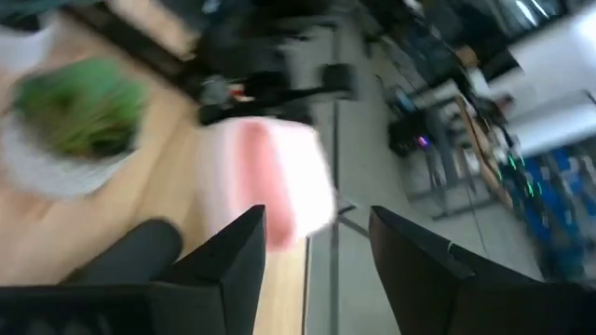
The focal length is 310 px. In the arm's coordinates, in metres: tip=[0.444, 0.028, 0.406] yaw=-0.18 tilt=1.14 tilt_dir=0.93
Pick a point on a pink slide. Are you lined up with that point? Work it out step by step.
Pink slide: pixel (282, 173)
Going straight down, the gripper lands at: (63, 322)
Error right in the image ≈ 0.048 m
Error up in the image ≈ 0.077 m
Image right, in the arm's axes = (cos(yaw), sin(yaw)) = (cos(-0.18), sin(-0.18)) = (0.984, -0.179)
Image up, in the arm's axes = (-sin(yaw), cos(yaw)) = (0.179, 0.984)
Move = error right × image right + error up × image up = 0.048 × (0.984, -0.179) + 0.077 × (0.179, 0.984) = (0.061, 0.067) m
Goal = tip + move = (0.444, 0.028) + (0.061, 0.067) = (0.505, 0.095) m
Distance to move = √(0.061² + 0.067²) = 0.091 m
Lined up (within 0.02 m)? 0.091 ≥ 0.02, so no
